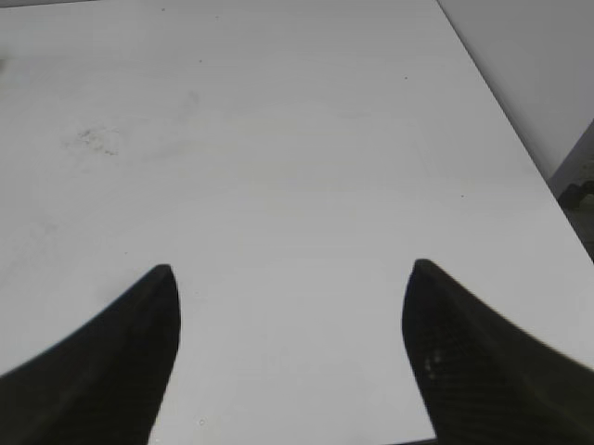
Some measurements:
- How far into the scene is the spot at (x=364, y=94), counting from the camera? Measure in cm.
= 50.3
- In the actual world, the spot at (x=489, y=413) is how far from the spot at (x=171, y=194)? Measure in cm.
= 37.3
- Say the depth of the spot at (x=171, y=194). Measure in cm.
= 41.8
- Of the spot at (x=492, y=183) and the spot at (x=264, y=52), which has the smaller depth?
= spot at (x=492, y=183)
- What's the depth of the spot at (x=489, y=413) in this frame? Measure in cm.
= 7.9
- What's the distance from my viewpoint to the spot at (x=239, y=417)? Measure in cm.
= 30.7
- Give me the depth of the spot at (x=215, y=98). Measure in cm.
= 49.5
